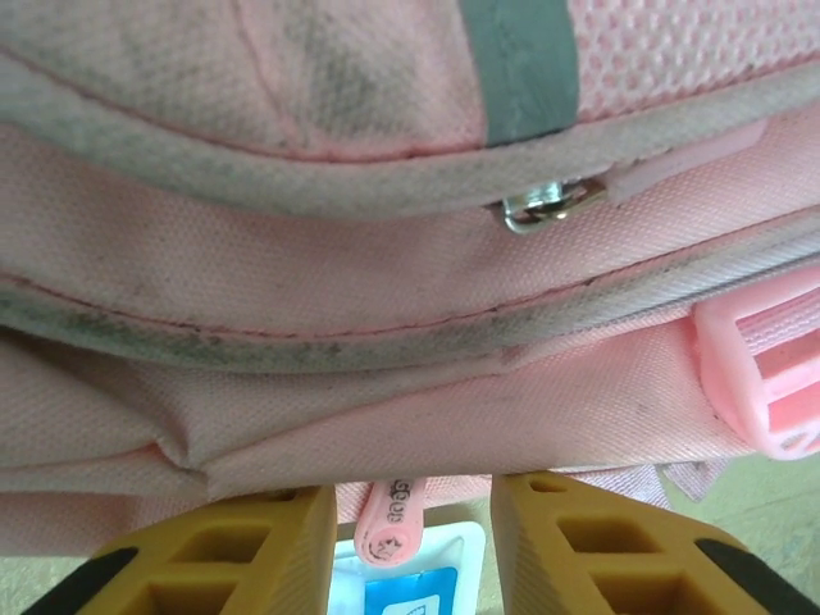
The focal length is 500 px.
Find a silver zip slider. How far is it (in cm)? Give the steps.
Location: (554, 201)
Endpoints: (502, 221), (603, 185)
Size in pixels = sqrt((603 - 502)^2 + (221 - 185)^2) = 107 px
Actual size: about 1.3 cm
Depth = focal length * actual size / size in pixels = 500 * 1.3 / 107 = 6.1 cm
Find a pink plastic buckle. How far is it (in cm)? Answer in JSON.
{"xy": [764, 393], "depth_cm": 8.9}
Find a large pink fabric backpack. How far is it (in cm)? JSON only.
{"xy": [349, 244], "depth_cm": 6.1}
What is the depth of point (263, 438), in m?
0.07
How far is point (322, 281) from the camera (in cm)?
6.3
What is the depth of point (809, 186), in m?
0.07
